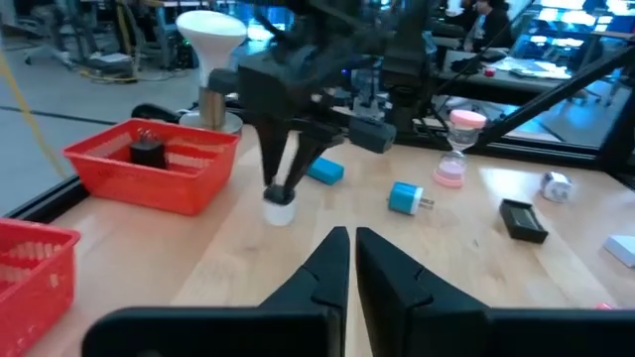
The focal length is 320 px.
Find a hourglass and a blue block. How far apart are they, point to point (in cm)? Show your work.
Hourglass: pixel (468, 120), depth ~ 40.0 cm
Blue block: pixel (324, 172), depth ~ 41.7 cm
Gap across the image ~ 19.1 cm
Depth gap = 41.7 - 40.0 = 1.7 cm
Straight-line distance = sqrt(gap across the image**2 + depth gap**2) = sqrt(19.1**2 + 1.7**2) = 19.2 cm
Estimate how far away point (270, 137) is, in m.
0.300
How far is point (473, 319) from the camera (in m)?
0.038
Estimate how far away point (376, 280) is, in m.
0.079
